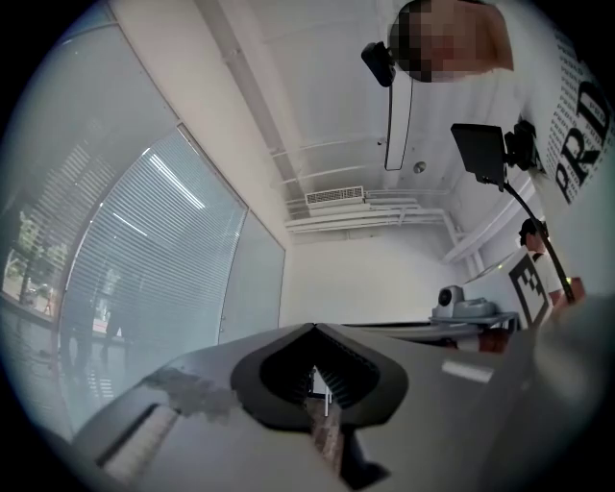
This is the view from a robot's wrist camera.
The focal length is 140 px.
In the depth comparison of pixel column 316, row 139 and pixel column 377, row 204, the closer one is pixel column 316, row 139.
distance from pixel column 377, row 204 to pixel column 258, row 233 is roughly 2.26 metres
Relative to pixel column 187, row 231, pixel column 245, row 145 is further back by 0.73 metres.
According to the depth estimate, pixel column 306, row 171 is 2.61 metres from the camera.
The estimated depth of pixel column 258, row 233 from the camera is 2.00 metres.
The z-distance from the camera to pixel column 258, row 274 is 1.93 metres.
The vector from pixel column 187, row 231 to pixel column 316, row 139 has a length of 2.33 metres.
